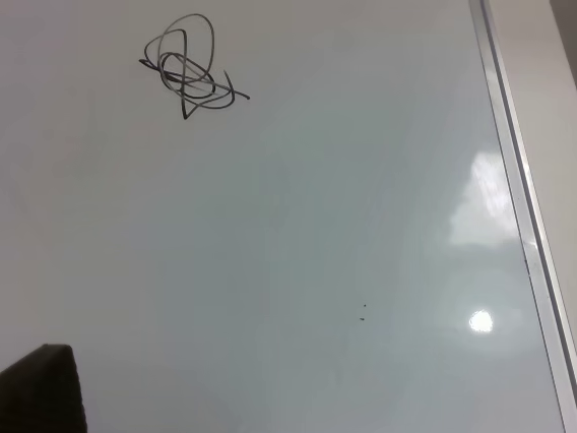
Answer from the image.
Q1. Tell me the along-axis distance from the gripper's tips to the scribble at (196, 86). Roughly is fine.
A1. 40 centimetres

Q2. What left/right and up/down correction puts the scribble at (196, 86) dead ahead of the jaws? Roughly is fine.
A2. left 10 centimetres, up 1 centimetre

